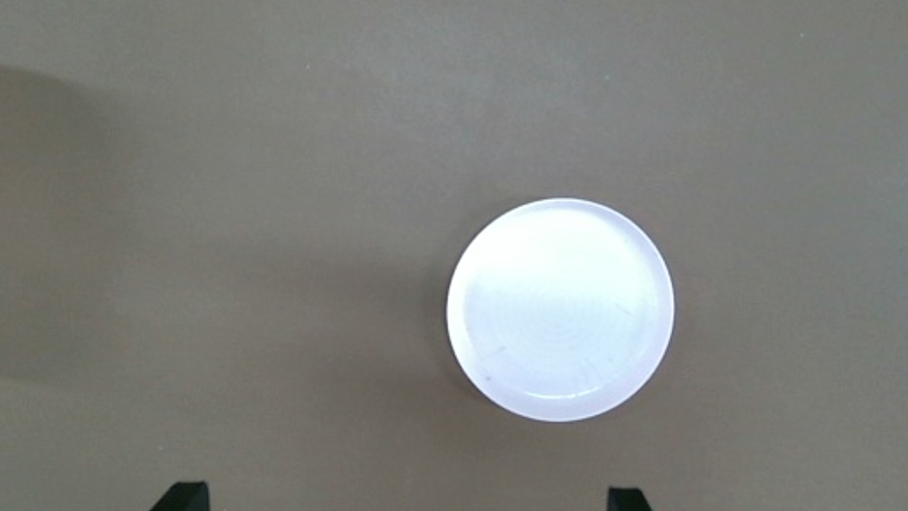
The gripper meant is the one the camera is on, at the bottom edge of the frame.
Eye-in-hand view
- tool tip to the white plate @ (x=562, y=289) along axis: 39.6 cm
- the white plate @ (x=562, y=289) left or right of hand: right
